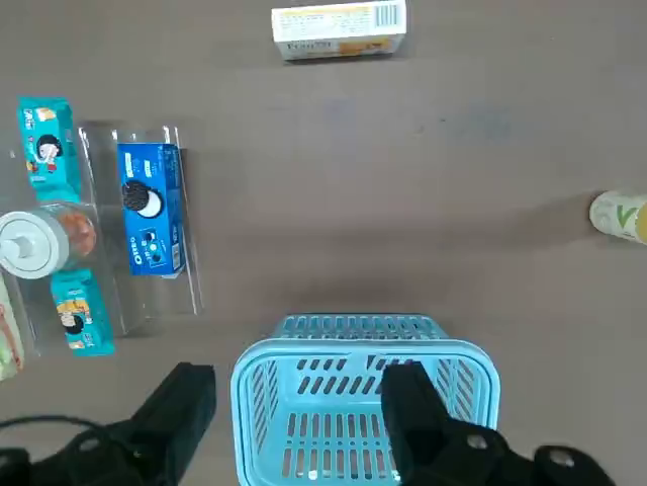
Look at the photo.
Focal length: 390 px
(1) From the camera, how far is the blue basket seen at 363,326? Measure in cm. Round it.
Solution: 58 cm.
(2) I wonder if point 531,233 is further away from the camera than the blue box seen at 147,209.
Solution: Yes.
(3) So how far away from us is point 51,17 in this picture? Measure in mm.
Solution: 543 mm.
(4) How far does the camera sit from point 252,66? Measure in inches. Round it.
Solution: 22 in.
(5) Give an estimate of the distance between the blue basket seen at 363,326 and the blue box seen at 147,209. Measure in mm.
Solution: 342 mm.
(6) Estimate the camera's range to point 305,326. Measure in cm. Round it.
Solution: 57 cm.
